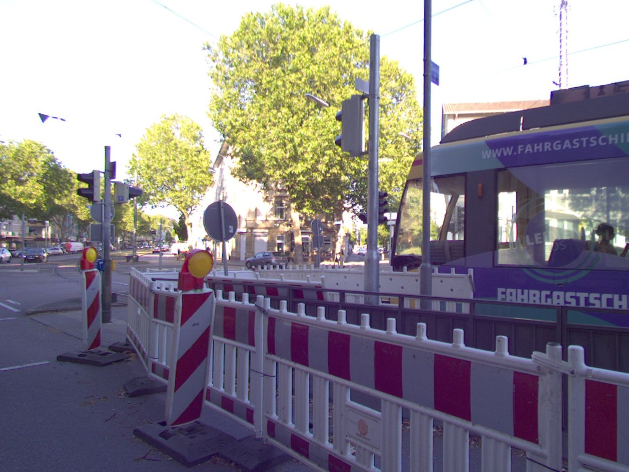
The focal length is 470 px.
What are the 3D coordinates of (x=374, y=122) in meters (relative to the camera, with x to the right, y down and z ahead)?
(0.62, -1.13, 4.80)

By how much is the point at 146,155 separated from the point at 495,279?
199ft

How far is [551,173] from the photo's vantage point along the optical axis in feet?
18.4

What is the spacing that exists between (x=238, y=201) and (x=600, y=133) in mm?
51584

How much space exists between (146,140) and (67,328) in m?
63.9

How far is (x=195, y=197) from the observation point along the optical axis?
2482 inches

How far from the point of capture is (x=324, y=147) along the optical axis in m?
33.6

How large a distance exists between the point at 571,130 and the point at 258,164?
3186 centimetres

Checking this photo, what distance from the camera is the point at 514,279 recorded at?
5.81 meters

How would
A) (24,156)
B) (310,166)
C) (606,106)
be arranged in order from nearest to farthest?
(606,106), (310,166), (24,156)

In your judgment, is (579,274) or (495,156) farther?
(495,156)

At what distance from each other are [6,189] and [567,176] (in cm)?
7373

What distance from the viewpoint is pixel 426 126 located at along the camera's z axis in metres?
4.48

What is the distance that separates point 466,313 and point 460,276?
0.75m

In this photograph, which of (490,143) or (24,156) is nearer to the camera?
(490,143)

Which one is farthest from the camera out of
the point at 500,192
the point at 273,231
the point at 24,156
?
the point at 24,156

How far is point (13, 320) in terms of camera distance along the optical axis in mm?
10066

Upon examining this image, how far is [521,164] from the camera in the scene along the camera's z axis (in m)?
5.81

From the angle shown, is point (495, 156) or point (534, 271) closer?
point (534, 271)

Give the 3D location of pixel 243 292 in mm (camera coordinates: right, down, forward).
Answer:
(-846, 663, 5746)

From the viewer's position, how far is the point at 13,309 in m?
11.8

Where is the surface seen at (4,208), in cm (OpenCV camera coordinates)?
(-4430, -383, 7074)

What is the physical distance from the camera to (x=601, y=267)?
519 centimetres
